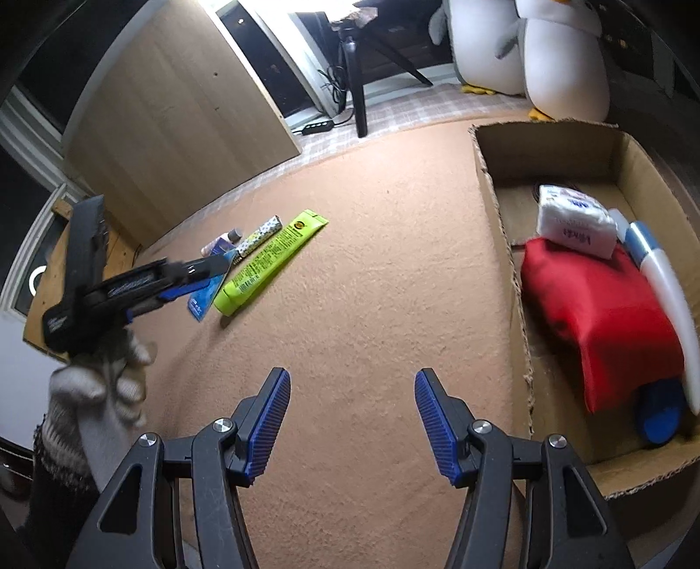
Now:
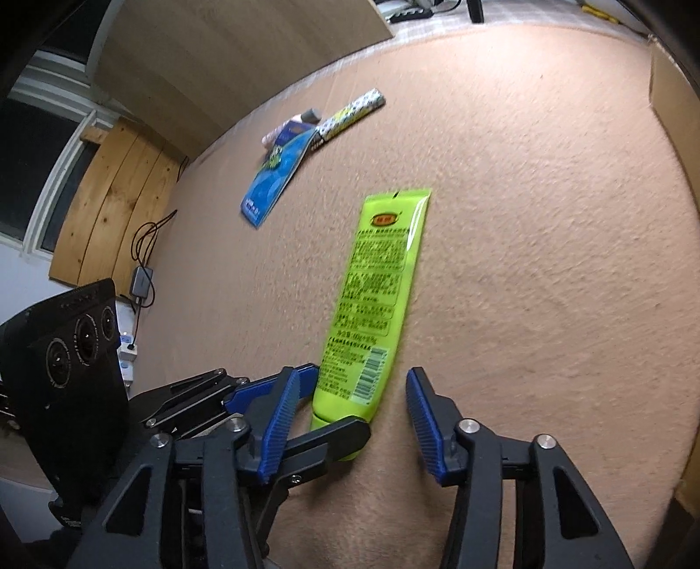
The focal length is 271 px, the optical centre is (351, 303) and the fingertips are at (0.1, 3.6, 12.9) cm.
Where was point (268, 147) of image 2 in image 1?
[206, 257]
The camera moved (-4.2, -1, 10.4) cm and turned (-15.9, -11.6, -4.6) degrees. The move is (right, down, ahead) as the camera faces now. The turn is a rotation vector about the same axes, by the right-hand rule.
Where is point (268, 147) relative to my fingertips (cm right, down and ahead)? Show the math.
In image 1: (206, 257)
Lens distortion: too large to triangulate
Depth by eye ≈ 25.8 cm
Right of the camera ≈ -9.3 cm
Down from the camera ≈ -17.6 cm
Offset = (right, down, depth) - fingertips = (-9.3, -17.6, 25.8) - (0.1, 3.6, 12.9) = (-9.4, -21.2, 12.9) cm
Between the fingers? no
